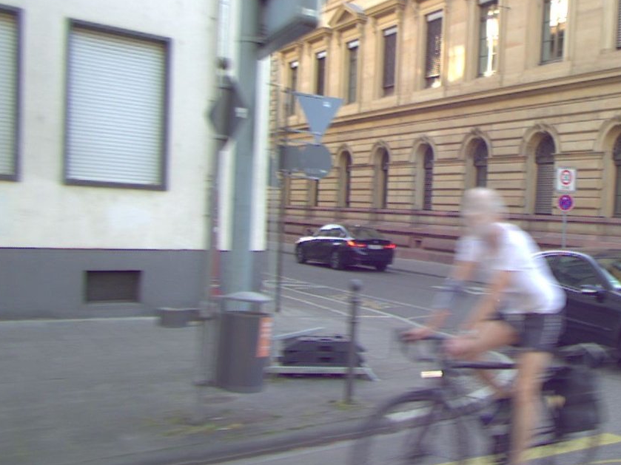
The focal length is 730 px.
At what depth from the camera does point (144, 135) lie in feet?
35.7

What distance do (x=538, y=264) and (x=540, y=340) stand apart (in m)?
0.48

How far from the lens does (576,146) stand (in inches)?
805

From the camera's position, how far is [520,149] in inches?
902

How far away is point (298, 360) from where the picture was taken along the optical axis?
24.3ft

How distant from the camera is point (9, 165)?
996 centimetres

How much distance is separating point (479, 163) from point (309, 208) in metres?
13.6

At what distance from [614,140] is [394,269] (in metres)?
8.10

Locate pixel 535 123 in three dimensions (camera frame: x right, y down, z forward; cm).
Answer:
(700, -328, 2197)

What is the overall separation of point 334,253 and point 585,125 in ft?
28.3

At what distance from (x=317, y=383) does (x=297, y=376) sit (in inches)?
12.5

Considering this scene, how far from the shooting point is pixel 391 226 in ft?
96.3

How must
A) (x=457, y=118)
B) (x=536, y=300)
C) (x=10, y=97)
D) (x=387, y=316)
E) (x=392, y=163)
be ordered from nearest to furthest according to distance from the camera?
(x=536, y=300) → (x=10, y=97) → (x=387, y=316) → (x=457, y=118) → (x=392, y=163)

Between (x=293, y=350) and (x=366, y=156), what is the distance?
24.9 meters

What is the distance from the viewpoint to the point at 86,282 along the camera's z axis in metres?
10.6

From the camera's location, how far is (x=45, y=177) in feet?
33.2

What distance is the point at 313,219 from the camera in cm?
3593

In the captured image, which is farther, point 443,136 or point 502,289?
point 443,136

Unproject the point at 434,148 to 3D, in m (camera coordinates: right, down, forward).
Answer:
(4.68, -3.05, 27.14)

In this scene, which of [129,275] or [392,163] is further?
[392,163]

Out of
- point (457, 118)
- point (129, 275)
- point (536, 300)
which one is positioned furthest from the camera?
point (457, 118)

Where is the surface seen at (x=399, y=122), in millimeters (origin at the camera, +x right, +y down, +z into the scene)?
(3624, -4278, 29425)
